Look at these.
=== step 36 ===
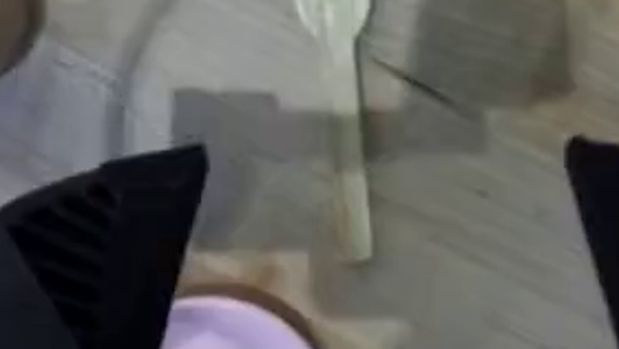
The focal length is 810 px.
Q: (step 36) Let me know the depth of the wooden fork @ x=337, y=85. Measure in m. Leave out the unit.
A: 0.262
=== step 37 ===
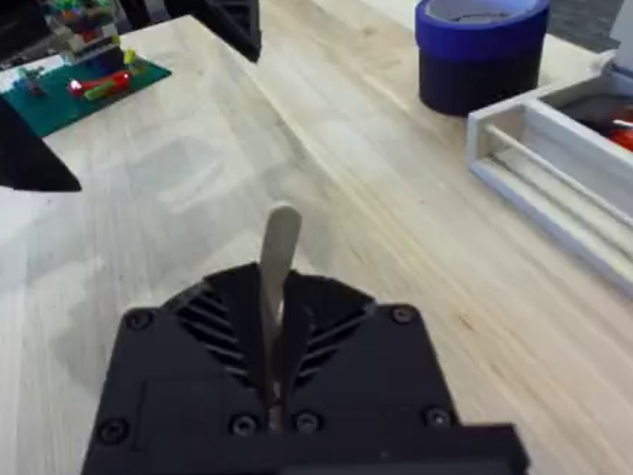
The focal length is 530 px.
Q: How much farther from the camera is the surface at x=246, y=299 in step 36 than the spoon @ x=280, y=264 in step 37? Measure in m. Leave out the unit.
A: 0.111
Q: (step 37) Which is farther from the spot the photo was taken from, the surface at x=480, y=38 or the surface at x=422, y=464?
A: surface at x=480, y=38
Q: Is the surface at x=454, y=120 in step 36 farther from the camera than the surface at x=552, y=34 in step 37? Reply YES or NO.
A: NO
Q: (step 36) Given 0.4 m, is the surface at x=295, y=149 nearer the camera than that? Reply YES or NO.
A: YES
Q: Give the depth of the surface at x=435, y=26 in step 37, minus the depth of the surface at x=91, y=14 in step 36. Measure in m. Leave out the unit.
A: 0.129
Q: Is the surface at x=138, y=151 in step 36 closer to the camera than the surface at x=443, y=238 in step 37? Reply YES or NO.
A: YES
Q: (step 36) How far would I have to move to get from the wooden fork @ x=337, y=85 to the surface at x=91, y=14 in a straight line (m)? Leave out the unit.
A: 0.083
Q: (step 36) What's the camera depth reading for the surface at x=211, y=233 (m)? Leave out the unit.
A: 0.282
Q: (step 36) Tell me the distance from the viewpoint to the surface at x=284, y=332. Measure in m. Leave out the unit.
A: 0.275
